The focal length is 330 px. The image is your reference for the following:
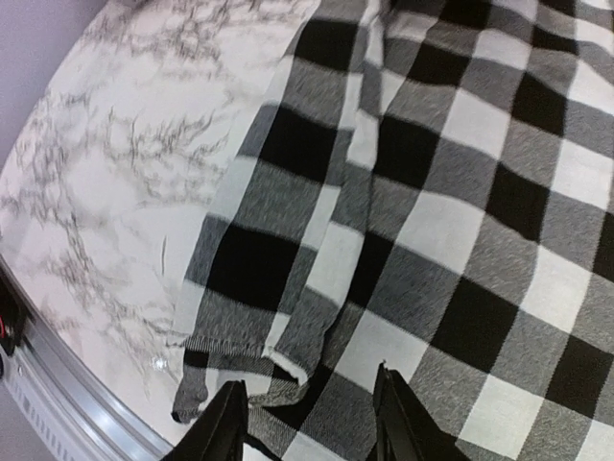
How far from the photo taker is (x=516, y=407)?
134 millimetres

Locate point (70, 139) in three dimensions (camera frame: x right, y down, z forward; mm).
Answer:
(-270, -104, 317)

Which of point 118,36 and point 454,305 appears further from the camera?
point 118,36

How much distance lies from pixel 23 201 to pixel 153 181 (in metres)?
0.247

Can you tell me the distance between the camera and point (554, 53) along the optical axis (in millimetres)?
177

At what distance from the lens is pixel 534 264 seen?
0.498ft

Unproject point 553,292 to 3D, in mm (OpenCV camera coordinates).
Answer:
(142, 36, 145)

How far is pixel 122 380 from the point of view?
212mm

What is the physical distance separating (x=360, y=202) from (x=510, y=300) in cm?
10.2

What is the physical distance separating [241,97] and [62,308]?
0.253 meters

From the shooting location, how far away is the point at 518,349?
0.480 ft

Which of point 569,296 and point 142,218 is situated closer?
point 569,296

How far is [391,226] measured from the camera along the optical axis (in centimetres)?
17.8

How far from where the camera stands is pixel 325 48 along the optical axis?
0.194m

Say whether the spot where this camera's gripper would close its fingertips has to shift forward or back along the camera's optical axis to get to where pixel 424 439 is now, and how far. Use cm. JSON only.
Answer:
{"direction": "back", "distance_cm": 3.6}

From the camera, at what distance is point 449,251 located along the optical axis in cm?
16.4

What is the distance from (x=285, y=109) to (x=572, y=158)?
0.186m

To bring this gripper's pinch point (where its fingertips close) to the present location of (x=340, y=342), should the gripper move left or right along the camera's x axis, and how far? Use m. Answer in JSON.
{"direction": "right", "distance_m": 0.021}

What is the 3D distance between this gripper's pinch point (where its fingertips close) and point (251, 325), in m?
0.076

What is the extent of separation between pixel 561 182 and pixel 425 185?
91 mm

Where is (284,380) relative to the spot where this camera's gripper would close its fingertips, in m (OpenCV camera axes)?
(-0.009, 0.030, 0.070)

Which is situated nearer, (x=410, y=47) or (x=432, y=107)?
(x=432, y=107)

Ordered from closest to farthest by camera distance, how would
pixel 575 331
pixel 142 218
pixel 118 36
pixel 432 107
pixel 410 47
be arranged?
pixel 575 331 < pixel 432 107 < pixel 410 47 < pixel 142 218 < pixel 118 36

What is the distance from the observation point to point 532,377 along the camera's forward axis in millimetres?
138

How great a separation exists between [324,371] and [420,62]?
0.700 feet

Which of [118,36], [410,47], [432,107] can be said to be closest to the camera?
[432,107]

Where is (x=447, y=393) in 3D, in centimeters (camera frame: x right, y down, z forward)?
(7.9, 8.8, 14.9)
